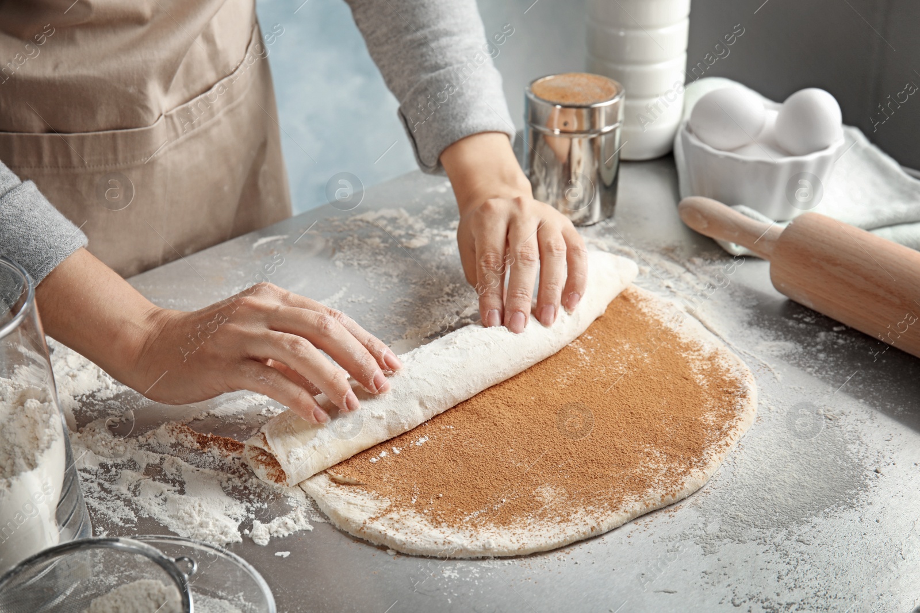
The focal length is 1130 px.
the rolled dough log/the metal shaker farther from lens: the metal shaker
breadth of the white egg at pixel 728,118: 0.047 metres
width (the metal shaker): 0.075 metres
length estimate for the shaker perforated lid: 0.076 metres
camera-to-flat rolled dough at pixel 539,529 distance: 0.661 metres
the metal shaker measured length: 0.121 metres
